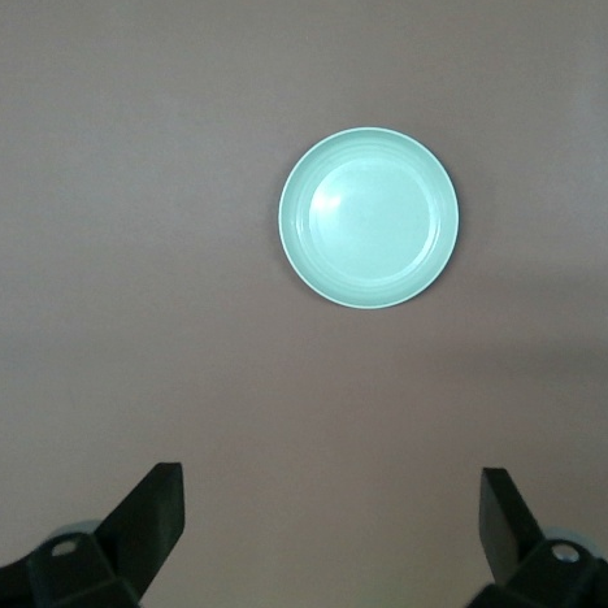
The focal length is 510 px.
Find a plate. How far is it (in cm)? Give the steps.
Position in the image: (368, 218)
Endpoints: (368, 127), (368, 308)
Size in pixels = 308 − 127 = 181 px
Real size ≈ 19.9 cm
Depth = focal length × real size / size in pixels = 510 × 19.9 / 181 = 56.1 cm
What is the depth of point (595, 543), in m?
0.643
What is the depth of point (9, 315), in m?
0.610
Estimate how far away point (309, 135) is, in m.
0.570
